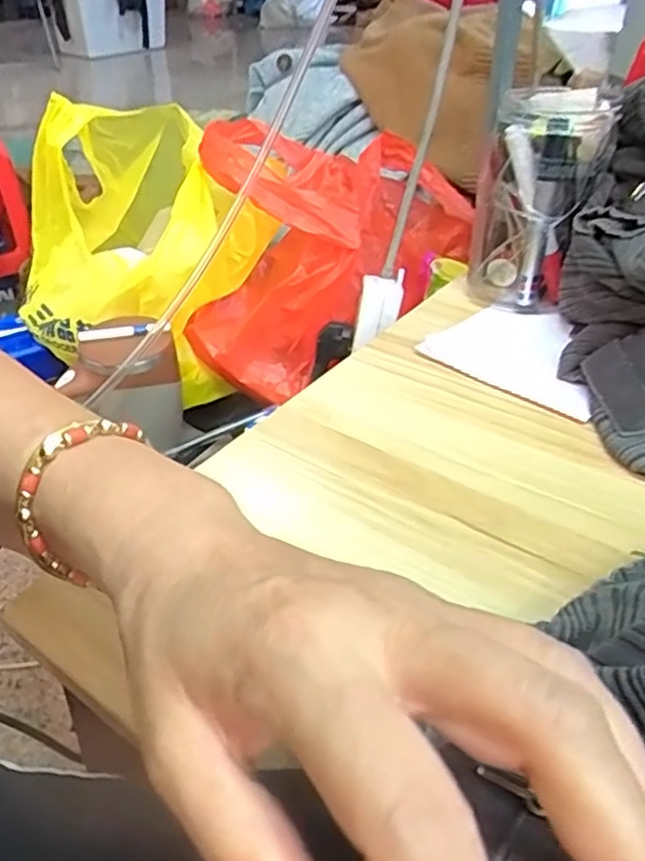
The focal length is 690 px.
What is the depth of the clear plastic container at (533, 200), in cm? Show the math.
Edges: (567, 88), (506, 308)
Actual size ≈ 17.7 cm
Apparent size = √((567 - 506)² + (308 - 88)²) = 228 px
Depth = focal length · actual size / apparent size = 690 · 17.7 / 228 = 53.6 cm
